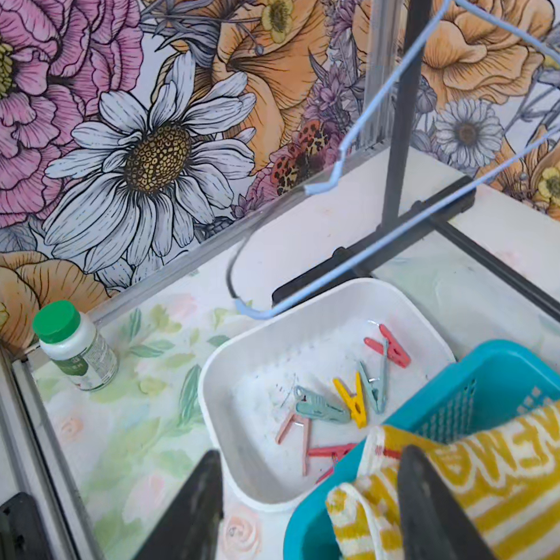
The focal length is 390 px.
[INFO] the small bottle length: 106 millimetres
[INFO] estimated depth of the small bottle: 390 millimetres
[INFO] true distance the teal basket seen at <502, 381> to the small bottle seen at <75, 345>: 416 millimetres
